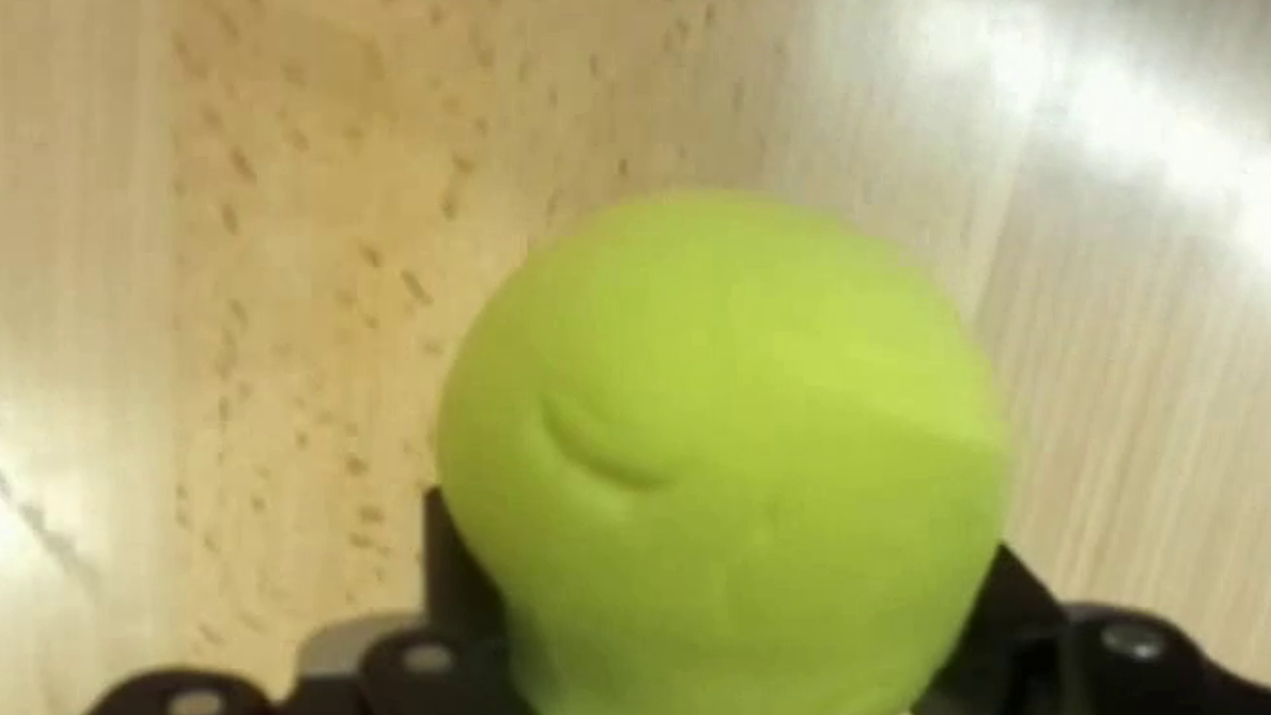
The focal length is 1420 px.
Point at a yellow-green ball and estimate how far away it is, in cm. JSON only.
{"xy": [725, 455], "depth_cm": 12.2}
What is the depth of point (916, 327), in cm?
12.9
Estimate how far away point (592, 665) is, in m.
0.131
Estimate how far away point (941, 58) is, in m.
0.206
